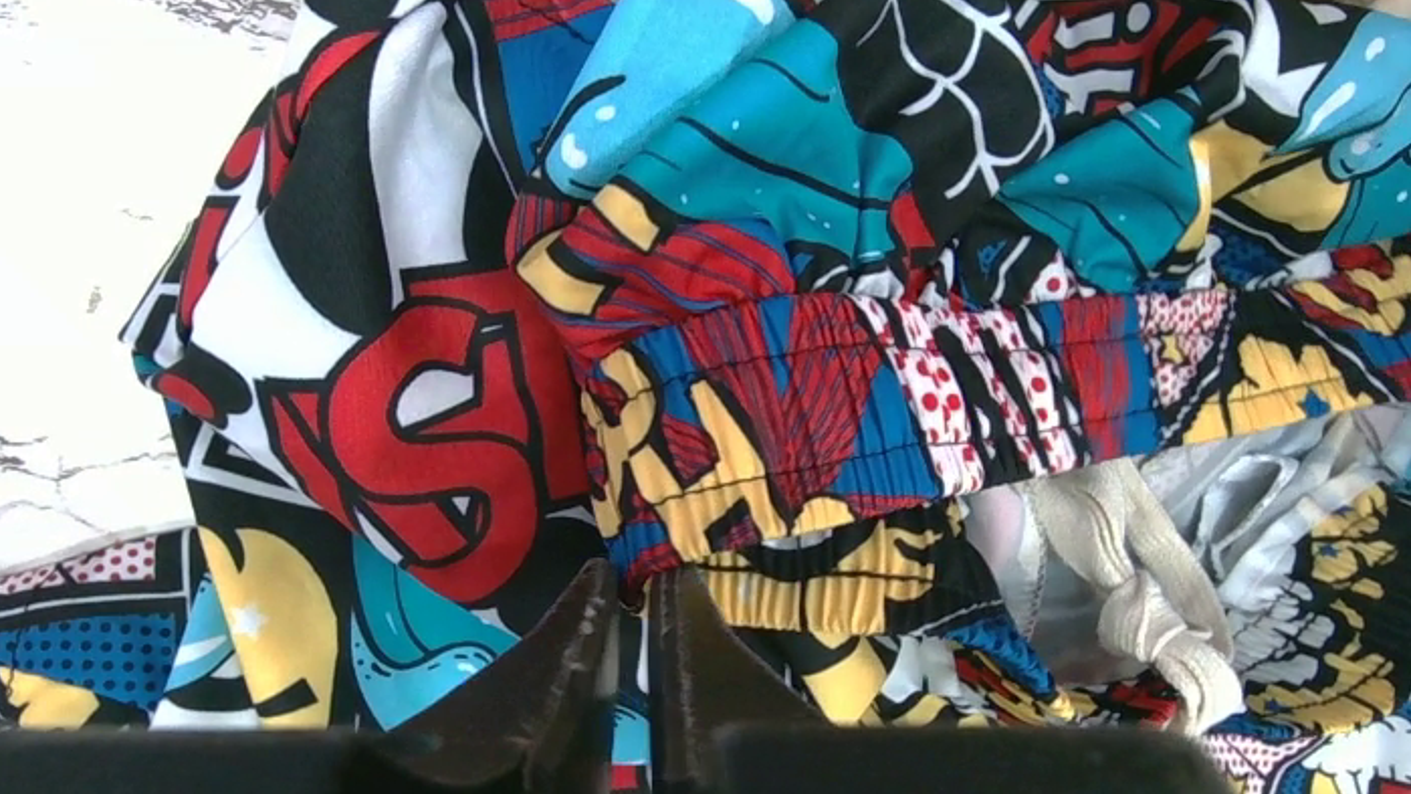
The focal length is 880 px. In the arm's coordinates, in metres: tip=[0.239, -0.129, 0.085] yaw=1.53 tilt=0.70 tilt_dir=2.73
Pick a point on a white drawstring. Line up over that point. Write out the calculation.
White drawstring: pixel (1095, 508)
Where the gripper would land: (642, 579)
Gap right in the picture: about 0.126 m
Gap up in the picture: about -0.007 m, after correcting for the viewing angle (in raw pixels, the point is above the landing spot)
Picture right, in the arm's axes = (cos(yaw), sin(yaw)) = (cos(1.53), sin(1.53)) = (0.041, 0.999)
Picture up, in the arm's axes = (-sin(yaw), cos(yaw)) = (-0.999, 0.041)
Move = gap right * picture right + gap up * picture up = 0.126 * (0.041, 0.999) + (-0.007) * (-0.999, 0.041) = (0.012, 0.126) m
New position = tip + move = (0.239, -0.129) + (0.012, 0.126) = (0.251, -0.003) m
Distance to move = sqrt(0.012^2 + 0.126^2) = 0.127 m
Already lined up (within 0.02 m)? 0.127 >= 0.02, so no
